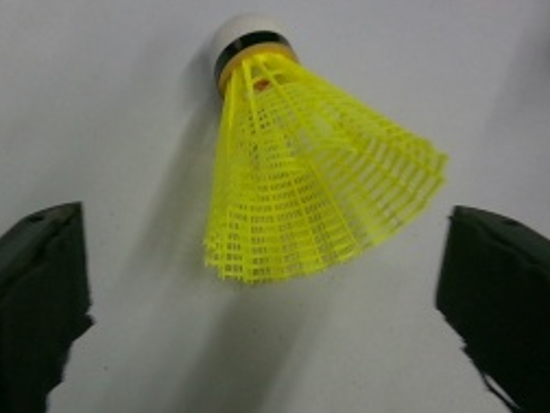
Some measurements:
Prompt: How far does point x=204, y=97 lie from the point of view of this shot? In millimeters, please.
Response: Roughly 162mm from the viewpoint.

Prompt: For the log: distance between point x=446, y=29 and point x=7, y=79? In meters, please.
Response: They're about 0.164m apart.

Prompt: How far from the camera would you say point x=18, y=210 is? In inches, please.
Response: I'd estimate 5.3in.

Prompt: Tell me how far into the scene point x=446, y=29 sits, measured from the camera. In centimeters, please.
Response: Depth: 19.5cm.

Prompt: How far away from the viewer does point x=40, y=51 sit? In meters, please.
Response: The depth is 0.153m.

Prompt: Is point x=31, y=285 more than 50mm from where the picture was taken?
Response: yes

